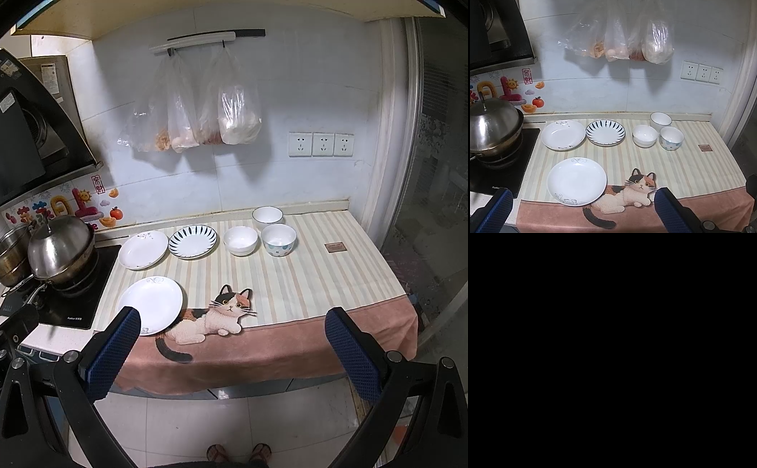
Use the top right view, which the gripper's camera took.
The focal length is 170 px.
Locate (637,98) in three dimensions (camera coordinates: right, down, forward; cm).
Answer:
(11.8, -8.8, 85.8)

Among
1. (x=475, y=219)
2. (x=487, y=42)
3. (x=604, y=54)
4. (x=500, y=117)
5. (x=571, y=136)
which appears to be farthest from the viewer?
(x=571, y=136)

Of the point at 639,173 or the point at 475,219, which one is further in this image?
the point at 639,173

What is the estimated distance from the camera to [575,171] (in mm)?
615

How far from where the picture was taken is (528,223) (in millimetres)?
415

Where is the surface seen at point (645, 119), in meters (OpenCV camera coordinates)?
(0.173, 0.012, 0.918)

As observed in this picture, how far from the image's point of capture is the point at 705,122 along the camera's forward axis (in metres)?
0.959

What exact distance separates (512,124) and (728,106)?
42.55 inches

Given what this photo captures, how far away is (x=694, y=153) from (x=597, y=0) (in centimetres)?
75.9

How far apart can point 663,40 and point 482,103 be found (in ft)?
2.319

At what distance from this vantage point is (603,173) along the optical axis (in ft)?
1.920

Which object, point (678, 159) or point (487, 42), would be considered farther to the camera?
point (678, 159)

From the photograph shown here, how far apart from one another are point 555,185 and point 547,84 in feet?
1.515

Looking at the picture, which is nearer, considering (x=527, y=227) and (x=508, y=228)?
(x=527, y=227)

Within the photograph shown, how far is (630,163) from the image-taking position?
67.0 cm

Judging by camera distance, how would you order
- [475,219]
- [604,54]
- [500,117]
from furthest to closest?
[604,54] → [500,117] → [475,219]

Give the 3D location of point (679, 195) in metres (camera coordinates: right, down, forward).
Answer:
(0.251, 0.276, 0.551)

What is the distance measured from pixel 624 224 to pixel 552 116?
0.627 m

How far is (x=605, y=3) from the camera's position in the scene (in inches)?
21.27

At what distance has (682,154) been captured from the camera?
728 mm

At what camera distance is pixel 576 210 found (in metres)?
0.481

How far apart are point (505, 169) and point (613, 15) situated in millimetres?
727

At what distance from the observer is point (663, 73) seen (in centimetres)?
78.9
